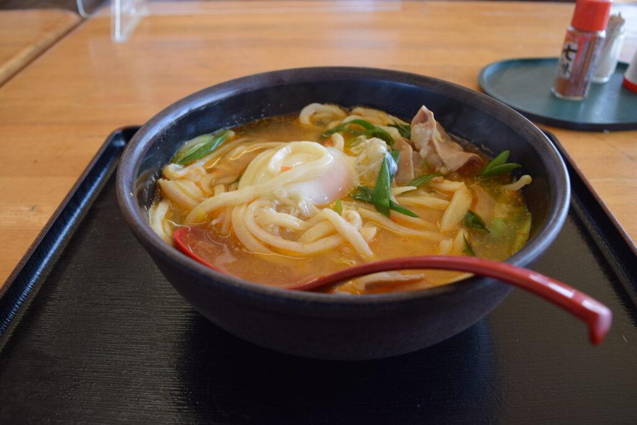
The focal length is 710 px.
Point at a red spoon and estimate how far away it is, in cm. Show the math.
Position in the image: (472, 266)
Endpoints: (173, 237), (612, 313)
Apparent size = √((612 - 173)² + (313 - 237)²) = 446 px
Actual size ≈ 17.6 cm
Distance = focal length × actual size / apparent size = 710 × 17.6 / 446 = 28.0 cm
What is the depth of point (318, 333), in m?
0.297
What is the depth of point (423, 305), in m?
0.284
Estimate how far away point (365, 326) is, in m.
0.291
